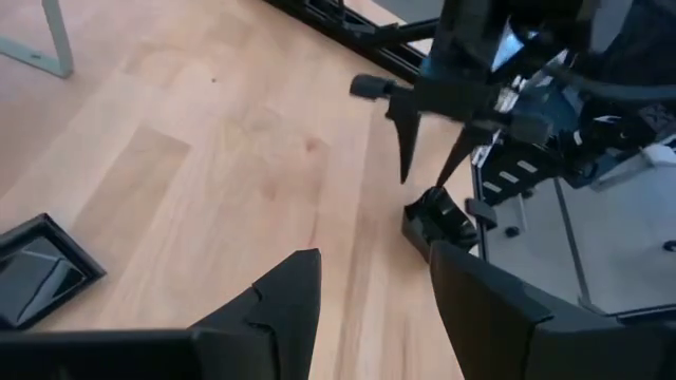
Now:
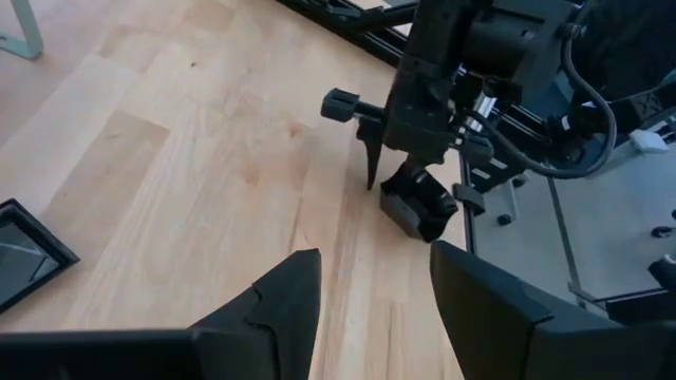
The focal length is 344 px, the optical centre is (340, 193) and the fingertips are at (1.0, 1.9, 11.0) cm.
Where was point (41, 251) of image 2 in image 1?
[70, 264]
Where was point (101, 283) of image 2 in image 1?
[125, 296]
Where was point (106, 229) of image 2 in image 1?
[130, 243]
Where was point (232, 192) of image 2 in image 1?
[251, 207]
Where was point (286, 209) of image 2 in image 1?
[303, 224]
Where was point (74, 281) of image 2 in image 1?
[100, 294]
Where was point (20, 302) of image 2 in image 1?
[50, 314]
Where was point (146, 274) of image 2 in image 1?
[168, 288]
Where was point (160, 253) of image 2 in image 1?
[181, 267]
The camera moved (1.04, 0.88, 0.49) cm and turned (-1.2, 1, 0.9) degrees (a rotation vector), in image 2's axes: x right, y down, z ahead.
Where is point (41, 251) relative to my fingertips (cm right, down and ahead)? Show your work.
In image 1: (70, 264)
Lens distortion: small
Corrected for the turn = (70, 264) rotated by (1.2, -1, -0.9) degrees = (62, 262)
Disparity in x = 62 - 41 = 21 px
Pixels from centre = 62 - 340 = -278 px
Depth = (focal length · move right - pixels from centre · move ahead) / disparity = (344 · 1.04 - (-278) · 0.49) / 21 = (357.76 - (-136.22)) / 21 = 493.98 / 21 = 23.5 cm
Right of the camera ≈ -20.7 cm
Down from the camera ≈ 4.0 cm
Offset = (right, down, depth) - fingertips = (-20.7, 4.0, 23.5) - (1.0, 1.9, 11.0) = (-21.7, 2.1, 12.5) cm
Between the fingers? no
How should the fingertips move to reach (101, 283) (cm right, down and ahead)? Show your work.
In image 1: (125, 296)
Lens distortion: small
Corrected for the turn = (125, 296) rotated by (1.2, -1, -0.9) degrees = (120, 293)
Disparity in x = 120 - 101 = 19 px
Pixels from centre = 120 - 340 = -220 px
Depth = (focal length · move right - pixels from centre · move ahead) / disparity = (344 · 1.04 - (-220) · 0.49) / 19 = (357.76 - (-107.8)) / 19 = 465.56 / 19 = 24.5 cm
Right of the camera ≈ -17.3 cm
Down from the camera ≈ 6.5 cm
Offset = (right, down, depth) - fingertips = (-17.3, 6.5, 24.5) - (1.0, 1.9, 11.0) = (-18.3, 4.6, 13.5) cm
Between the fingers? no
